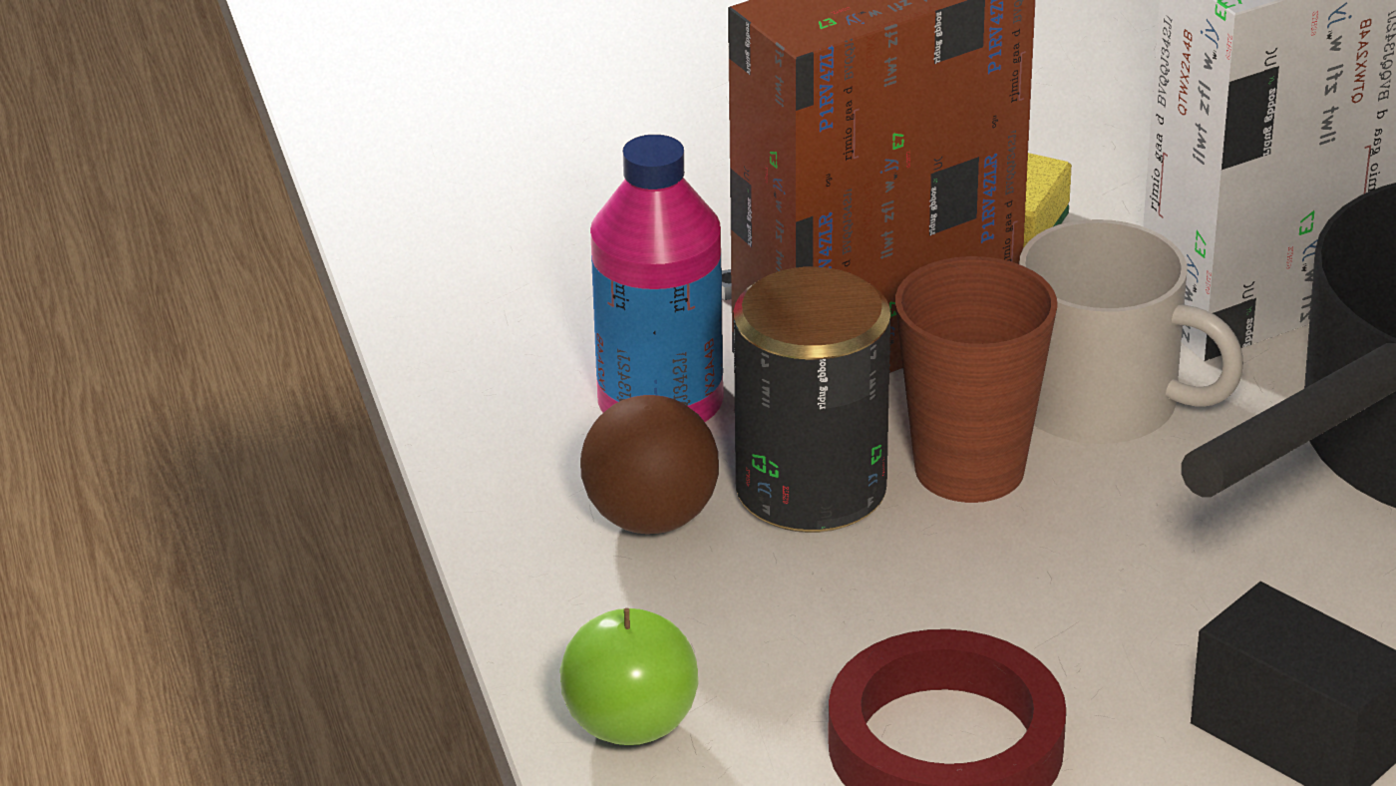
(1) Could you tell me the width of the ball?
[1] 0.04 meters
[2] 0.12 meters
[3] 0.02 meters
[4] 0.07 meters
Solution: 4
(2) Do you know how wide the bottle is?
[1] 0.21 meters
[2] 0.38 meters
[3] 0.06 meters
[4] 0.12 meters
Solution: 3
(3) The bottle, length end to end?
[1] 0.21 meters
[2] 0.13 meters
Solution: 2
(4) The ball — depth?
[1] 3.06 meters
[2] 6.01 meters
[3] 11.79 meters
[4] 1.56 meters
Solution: 4
